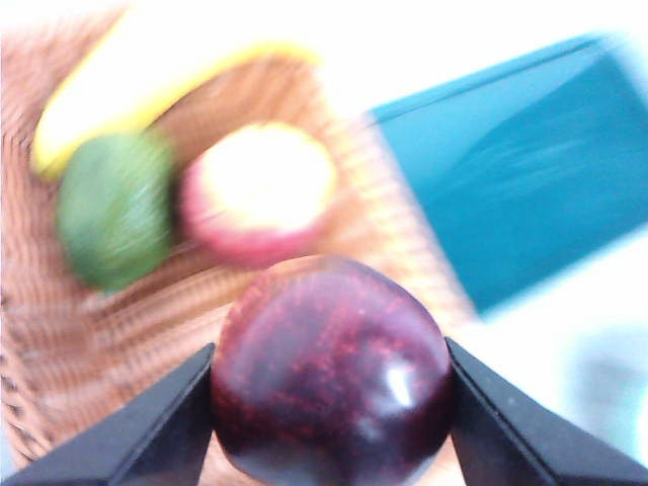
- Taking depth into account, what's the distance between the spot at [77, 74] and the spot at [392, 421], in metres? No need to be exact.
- 0.25 m
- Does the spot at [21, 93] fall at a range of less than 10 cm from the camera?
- no
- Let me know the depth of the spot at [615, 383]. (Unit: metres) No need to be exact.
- 0.32 m
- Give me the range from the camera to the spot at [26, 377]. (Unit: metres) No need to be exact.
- 0.21 m
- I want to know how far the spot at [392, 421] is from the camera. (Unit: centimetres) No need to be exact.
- 9 cm
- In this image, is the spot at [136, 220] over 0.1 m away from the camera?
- yes
